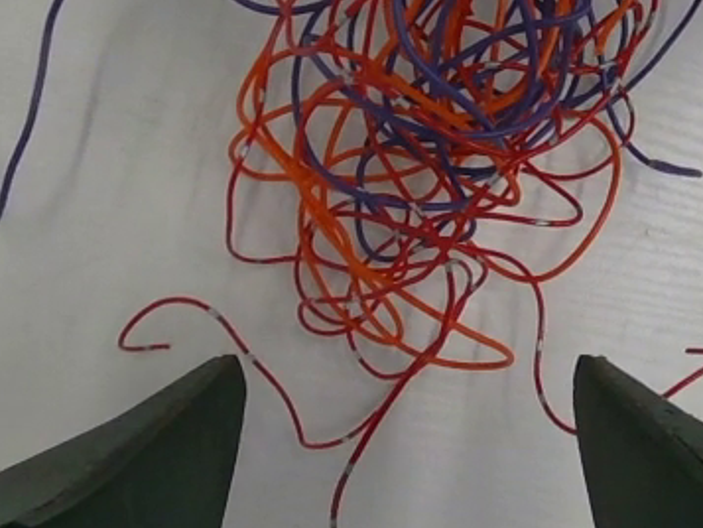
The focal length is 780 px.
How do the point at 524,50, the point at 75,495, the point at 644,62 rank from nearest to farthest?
the point at 75,495, the point at 524,50, the point at 644,62

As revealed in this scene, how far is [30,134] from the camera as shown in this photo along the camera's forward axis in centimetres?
22.5

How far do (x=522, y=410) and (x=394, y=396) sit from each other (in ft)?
0.123

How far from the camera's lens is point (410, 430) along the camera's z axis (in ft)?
0.730

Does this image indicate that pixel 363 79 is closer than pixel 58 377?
Yes

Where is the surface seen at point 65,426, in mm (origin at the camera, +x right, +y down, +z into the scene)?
(-84, 48, 227)

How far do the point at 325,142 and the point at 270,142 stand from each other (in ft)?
0.050

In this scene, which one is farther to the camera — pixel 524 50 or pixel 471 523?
pixel 471 523

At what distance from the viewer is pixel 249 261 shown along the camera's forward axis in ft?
0.731

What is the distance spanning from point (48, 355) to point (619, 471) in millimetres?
171

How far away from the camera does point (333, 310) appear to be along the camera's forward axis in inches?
8.73

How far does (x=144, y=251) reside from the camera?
0.735ft

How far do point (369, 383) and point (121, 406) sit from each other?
2.83 inches

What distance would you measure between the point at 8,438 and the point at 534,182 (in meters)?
0.169

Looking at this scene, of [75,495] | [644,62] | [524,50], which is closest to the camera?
[75,495]

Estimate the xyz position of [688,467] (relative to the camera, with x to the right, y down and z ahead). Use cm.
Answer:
(3.9, 2.4, 8.7)

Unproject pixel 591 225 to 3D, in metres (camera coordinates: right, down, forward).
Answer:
(0.068, -0.011, 0.218)

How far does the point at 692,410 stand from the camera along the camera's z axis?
21.9 centimetres

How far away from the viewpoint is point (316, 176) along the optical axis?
0.216m

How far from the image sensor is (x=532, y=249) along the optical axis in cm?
21.9

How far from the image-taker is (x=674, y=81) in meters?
0.216

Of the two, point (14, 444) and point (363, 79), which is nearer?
point (363, 79)

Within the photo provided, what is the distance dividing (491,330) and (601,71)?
7.8 cm
